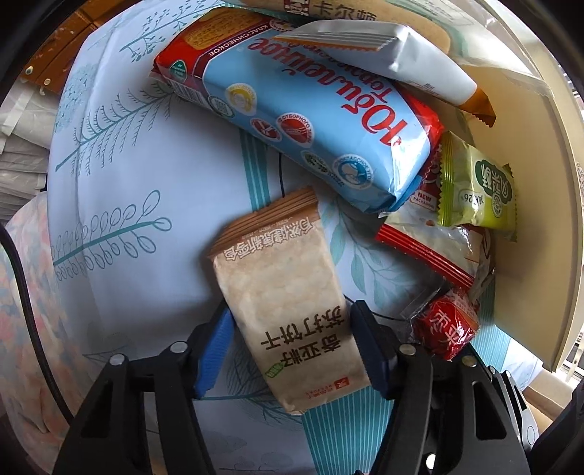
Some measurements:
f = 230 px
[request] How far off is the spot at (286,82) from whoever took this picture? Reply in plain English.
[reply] Measured from the camera, the spot at (286,82) is 7.5 centimeters away.
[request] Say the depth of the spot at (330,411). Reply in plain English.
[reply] The estimated depth of the spot at (330,411) from the camera is 13.7 centimeters.
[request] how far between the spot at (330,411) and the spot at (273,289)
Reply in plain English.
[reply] A straight line from the spot at (330,411) to the spot at (273,289) would be 11.5 centimeters long.
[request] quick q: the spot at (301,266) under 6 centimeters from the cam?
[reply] No.
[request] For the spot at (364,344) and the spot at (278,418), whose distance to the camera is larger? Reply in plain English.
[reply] Of the spot at (364,344) and the spot at (278,418), the more distant from the viewpoint is the spot at (278,418).
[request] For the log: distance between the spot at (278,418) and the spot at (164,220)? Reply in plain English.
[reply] Going straight from the spot at (278,418) to the spot at (164,220) covers 16.3 centimeters.
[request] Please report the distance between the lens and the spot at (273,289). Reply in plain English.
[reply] The spot at (273,289) is at a depth of 10.8 centimeters.
